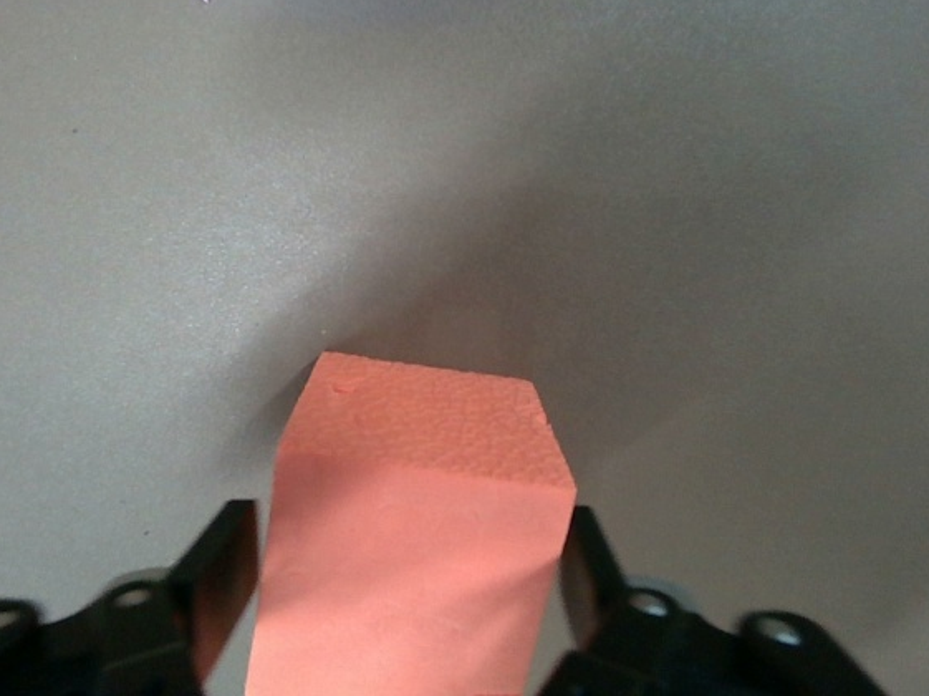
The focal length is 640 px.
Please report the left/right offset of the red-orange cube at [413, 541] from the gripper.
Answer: 0.3cm to the right
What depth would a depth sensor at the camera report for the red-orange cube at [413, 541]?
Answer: about 12.9cm
